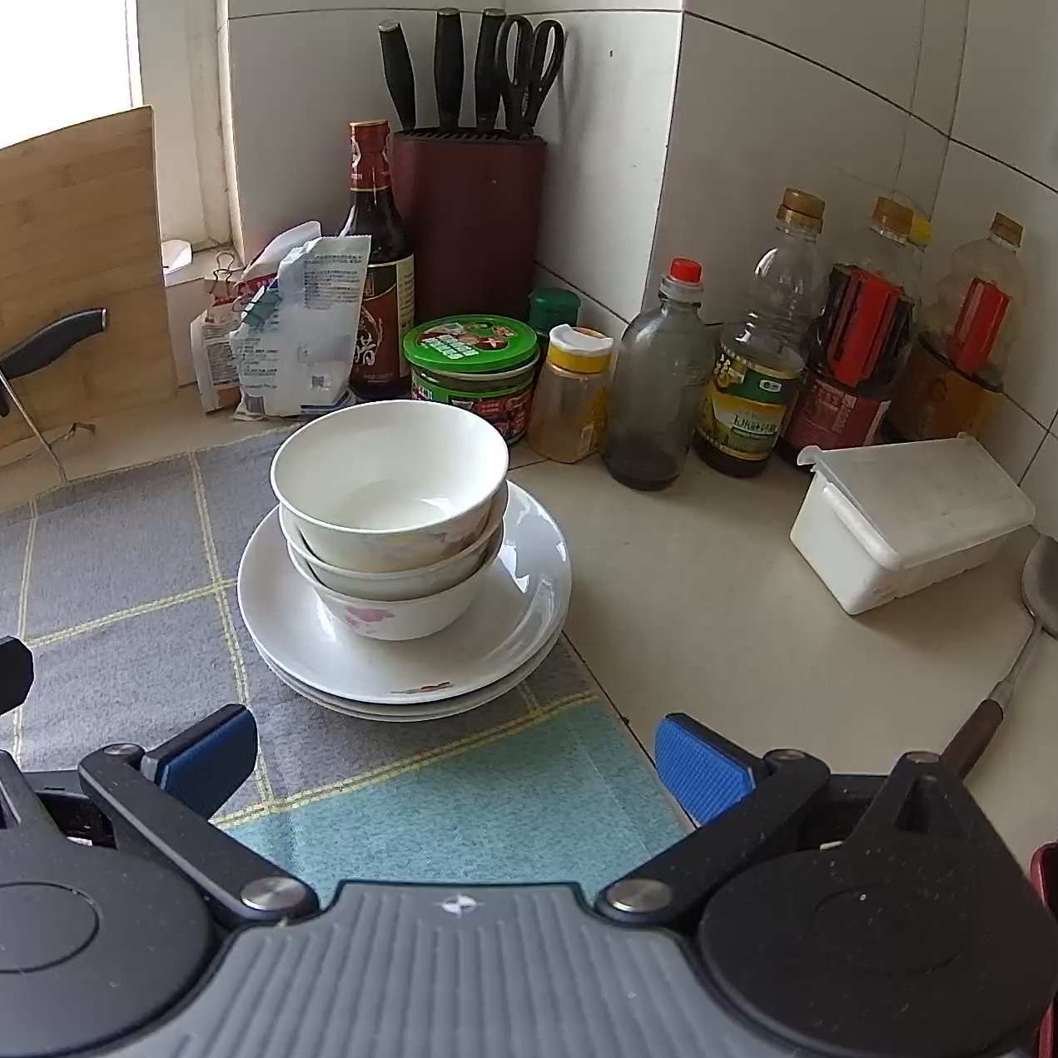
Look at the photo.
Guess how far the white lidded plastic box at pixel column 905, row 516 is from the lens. 13.2 in or so.
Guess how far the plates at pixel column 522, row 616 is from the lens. 12.7 in or so.
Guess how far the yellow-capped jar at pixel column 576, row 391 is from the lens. 17.2 in or so.
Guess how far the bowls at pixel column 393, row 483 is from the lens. 12.7 in or so.
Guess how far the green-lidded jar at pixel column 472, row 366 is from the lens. 16.6 in or so.
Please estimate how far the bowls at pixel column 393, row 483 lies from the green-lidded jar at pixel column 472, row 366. Close to 5.7 in.
